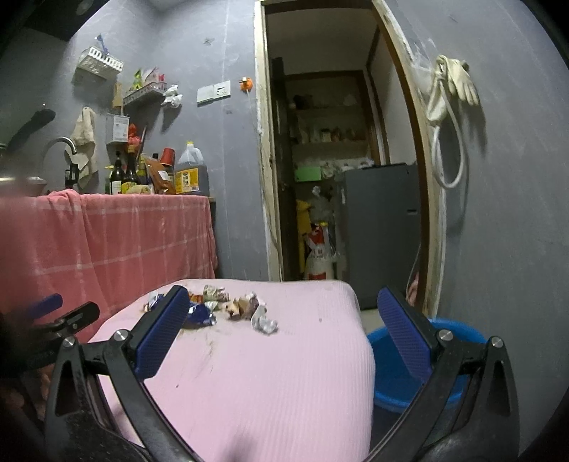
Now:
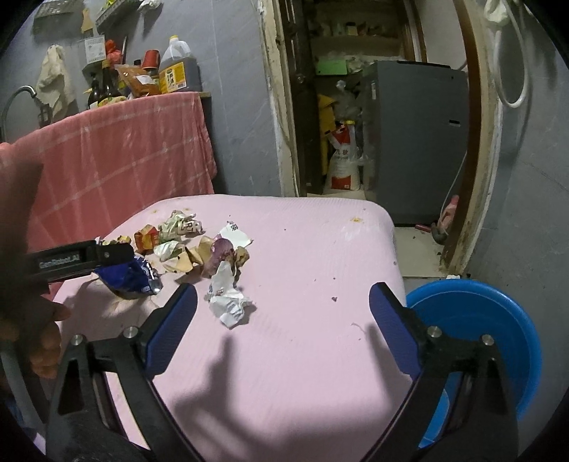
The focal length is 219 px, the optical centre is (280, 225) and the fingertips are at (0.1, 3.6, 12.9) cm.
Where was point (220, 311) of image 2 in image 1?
[264, 324]
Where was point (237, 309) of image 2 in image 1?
[272, 323]
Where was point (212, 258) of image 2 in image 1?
[250, 306]
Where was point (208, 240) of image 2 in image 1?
[245, 298]
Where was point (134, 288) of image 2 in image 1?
[199, 320]
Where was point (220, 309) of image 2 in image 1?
[264, 323]
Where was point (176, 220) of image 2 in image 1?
[216, 289]
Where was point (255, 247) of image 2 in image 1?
[270, 305]
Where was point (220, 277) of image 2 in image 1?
[259, 312]
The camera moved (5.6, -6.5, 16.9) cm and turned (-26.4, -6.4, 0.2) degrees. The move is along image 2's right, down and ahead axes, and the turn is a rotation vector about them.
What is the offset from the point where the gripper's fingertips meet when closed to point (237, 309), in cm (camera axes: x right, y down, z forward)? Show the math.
Same point in image 1: (272, 323)
Lens distortion: too large to triangulate
Depth ≈ 14.9 cm
Right of the camera ≈ -3.1 cm
Down from the camera ≈ 6.1 cm
From the fingertips = (right, down, depth) − fingertips = (-3.1, 6.1, 14.9) − (0.1, 3.6, 12.9) = (-3.2, 2.5, 2.0) cm
Between the fingers? no
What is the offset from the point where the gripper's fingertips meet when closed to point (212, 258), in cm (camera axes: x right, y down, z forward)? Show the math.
Same point in image 1: (250, 306)
Lens distortion: small
With the camera's turn undone = (250, 306) rotated by (26.4, 6.4, -0.2) degrees = (276, 201)
Shift in x = 276 − 212 = 64 px
Pixels from centre = 276 − 280 = -4 px
Depth = (focal length × move right − pixels from centre × move ahead) / shift = (219 × 5.6 − (-4) × 16.9) / 64 = (1226.4 − (-67.6)) / 64 = 1294 / 64 = 20.2 cm
Right of the camera ≈ -6.5 cm
Down from the camera ≈ 3.2 cm
From the fingertips = (right, down, depth) − fingertips = (-6.5, 3.2, 20.2) − (0.1, 3.6, 12.9) = (-6.6, -0.4, 7.3) cm
Between the fingers? no
